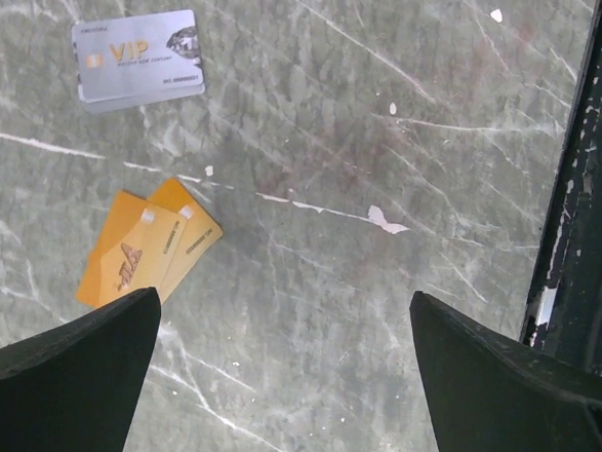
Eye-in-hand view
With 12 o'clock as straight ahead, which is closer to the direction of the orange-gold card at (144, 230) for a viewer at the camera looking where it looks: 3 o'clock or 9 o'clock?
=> 9 o'clock
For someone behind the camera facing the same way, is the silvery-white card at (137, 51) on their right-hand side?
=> no
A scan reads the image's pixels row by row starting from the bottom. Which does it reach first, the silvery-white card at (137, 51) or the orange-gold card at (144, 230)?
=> the orange-gold card
